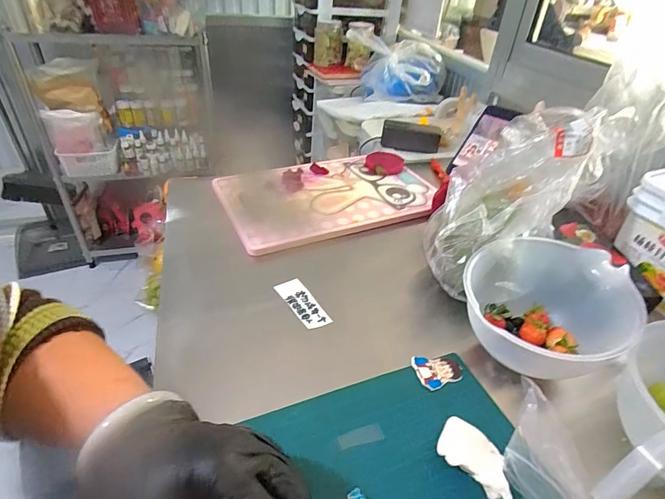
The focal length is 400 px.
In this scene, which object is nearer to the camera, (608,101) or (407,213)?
(608,101)

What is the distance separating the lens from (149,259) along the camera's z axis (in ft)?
5.076

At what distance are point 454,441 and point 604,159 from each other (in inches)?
15.49

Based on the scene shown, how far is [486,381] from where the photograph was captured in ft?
1.471

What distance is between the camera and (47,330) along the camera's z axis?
1.092 feet

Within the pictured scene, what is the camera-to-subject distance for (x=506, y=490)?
1.037ft

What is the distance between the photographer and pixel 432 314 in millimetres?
543

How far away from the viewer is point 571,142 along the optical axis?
1.419ft

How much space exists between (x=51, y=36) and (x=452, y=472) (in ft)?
5.261

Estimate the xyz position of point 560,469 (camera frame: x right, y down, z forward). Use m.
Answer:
(0.192, 0.185, 0.337)

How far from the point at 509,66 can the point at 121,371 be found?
1.080 metres

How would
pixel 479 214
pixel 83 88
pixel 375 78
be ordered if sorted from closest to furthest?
1. pixel 479 214
2. pixel 375 78
3. pixel 83 88

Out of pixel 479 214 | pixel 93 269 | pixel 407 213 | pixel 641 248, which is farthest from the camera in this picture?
pixel 93 269

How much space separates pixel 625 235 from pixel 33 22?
5.465 feet

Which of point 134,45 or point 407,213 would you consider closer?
point 407,213

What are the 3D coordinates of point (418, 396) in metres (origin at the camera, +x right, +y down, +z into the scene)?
(0.085, 0.146, 0.397)

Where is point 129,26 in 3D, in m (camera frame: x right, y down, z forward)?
(-0.679, -0.747, 1.342)

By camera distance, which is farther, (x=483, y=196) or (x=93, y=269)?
(x=93, y=269)

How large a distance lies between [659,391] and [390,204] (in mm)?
419

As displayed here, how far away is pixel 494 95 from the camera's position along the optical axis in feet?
3.526

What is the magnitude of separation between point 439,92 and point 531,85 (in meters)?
0.274

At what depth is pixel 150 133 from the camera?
4.765ft

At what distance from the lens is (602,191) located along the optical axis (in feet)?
1.905
